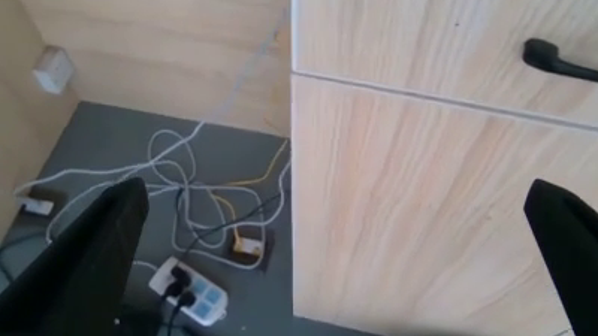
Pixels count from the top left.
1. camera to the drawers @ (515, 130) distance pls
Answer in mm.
~399 millimetres
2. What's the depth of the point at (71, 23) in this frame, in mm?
~1077 millimetres
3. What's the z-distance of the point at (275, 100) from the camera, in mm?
~1123 millimetres
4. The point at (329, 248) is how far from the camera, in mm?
~670 millimetres
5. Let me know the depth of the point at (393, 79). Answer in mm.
~383 millimetres
